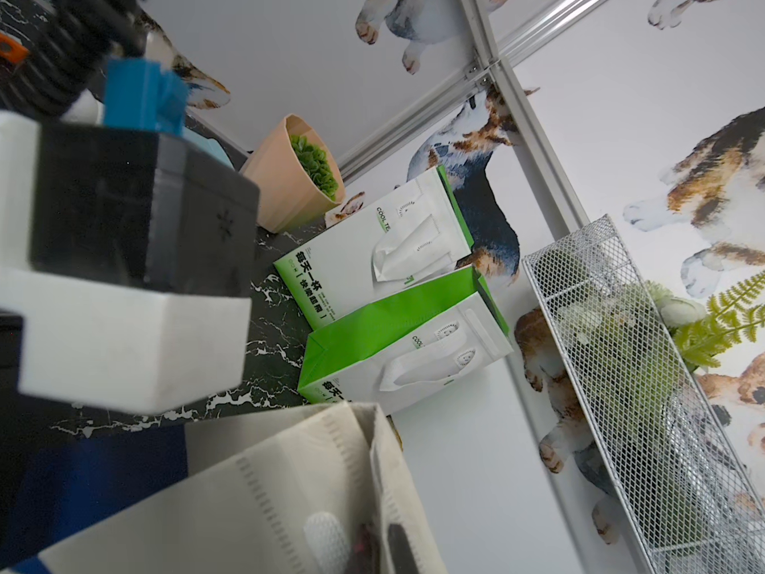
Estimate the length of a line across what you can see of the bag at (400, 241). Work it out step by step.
Real size ~ 26.2 cm
Endpoints: (296, 301), (458, 209)
Apparent size = sqrt((458 - 296)**2 + (301 - 209)**2) = 186 px
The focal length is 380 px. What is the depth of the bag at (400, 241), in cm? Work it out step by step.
Distance from the camera = focal length * real size / apparent size = 380 * 26.2 / 186 = 53.5 cm
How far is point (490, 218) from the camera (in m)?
0.655
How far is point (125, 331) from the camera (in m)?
0.061
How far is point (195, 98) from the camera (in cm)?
59.7
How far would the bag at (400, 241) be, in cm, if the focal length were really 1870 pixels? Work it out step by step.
Distance from the camera = focal length * real size / apparent size = 1870 * 26.2 / 186 = 263.4 cm
